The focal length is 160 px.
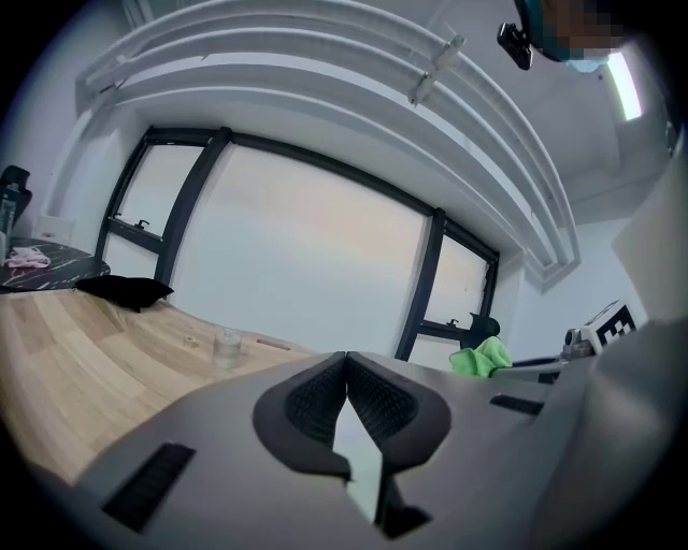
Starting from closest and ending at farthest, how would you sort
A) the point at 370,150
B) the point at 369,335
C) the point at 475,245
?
the point at 370,150, the point at 369,335, the point at 475,245

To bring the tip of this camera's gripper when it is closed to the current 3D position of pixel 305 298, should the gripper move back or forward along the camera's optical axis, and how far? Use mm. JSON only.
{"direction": "forward", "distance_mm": 816}

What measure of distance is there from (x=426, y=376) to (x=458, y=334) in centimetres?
145.0

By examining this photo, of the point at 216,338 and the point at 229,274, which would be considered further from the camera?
the point at 229,274

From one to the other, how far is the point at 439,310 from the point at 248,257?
1.337 m

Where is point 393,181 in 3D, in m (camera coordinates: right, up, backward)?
(0.326, 0.607, -0.942)

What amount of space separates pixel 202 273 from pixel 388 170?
1288mm

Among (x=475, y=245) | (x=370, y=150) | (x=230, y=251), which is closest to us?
(x=370, y=150)

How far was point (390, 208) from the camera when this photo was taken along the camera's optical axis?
1.039 meters

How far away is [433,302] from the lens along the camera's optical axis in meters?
1.083

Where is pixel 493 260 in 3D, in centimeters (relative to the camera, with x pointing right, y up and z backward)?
(143.8, 13.3, -122.3)

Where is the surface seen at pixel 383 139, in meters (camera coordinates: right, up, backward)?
(0.204, 0.700, -0.682)

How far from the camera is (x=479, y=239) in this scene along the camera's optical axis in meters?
1.156

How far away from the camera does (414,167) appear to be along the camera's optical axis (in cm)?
76.9

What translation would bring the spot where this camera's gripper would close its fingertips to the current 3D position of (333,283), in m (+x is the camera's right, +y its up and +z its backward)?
(-0.066, 0.002, -0.849)

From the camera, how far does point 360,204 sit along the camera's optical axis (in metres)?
0.992

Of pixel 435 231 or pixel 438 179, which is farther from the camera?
pixel 435 231

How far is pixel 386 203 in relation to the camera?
1032 mm

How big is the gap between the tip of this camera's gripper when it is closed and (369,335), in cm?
97.7

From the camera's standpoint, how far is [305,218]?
36.35 inches

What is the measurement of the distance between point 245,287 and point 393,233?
98.9 centimetres

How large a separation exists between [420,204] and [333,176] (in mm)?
630

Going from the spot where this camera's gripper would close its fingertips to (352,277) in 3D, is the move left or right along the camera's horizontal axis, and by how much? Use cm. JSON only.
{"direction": "right", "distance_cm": 4.3}

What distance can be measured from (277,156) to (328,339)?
1224mm

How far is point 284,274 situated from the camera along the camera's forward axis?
0.901 metres

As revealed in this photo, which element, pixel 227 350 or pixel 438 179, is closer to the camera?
pixel 227 350

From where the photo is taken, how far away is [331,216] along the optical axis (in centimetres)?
95.5
